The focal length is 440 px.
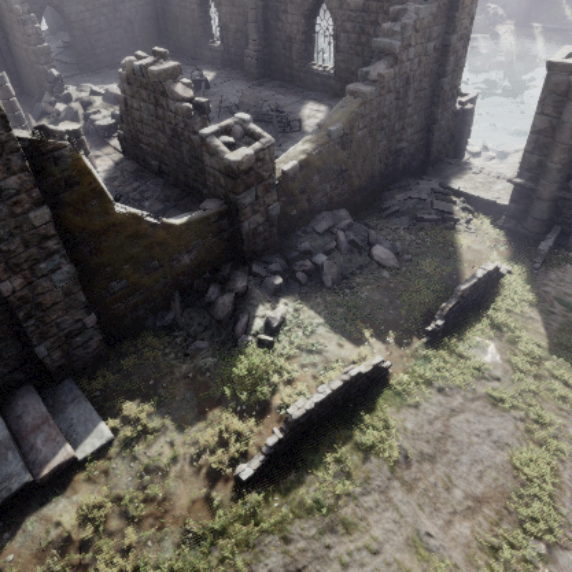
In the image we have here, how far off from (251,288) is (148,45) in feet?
75.2

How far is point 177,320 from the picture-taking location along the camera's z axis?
11.4m

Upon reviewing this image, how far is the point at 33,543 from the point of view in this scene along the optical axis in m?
7.76

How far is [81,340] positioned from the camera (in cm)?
979

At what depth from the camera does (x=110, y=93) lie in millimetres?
19061

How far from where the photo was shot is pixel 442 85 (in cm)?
1552

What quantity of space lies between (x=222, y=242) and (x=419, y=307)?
18.1 feet

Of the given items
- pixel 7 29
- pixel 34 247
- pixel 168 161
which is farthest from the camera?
pixel 7 29

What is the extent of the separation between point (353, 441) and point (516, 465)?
290 centimetres

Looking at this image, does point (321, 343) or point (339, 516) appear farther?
point (321, 343)

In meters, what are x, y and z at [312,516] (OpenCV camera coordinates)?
(0.39, 3.81, 7.99)

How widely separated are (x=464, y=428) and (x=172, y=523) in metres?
5.73

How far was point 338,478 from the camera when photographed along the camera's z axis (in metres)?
8.51

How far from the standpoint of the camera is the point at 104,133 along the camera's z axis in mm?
16898

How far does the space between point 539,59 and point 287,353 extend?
122ft

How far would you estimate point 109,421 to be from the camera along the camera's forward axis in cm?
941

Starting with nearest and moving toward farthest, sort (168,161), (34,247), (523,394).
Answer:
(34,247) < (523,394) < (168,161)

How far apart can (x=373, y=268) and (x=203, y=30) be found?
63.2 feet

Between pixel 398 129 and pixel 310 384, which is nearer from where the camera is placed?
pixel 310 384

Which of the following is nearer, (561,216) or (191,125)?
(191,125)

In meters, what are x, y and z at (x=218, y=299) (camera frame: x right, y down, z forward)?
(-1.74, 0.30, 11.16)

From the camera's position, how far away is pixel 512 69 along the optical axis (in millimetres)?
34444

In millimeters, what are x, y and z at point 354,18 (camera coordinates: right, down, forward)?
(2740, -10774, 16680)
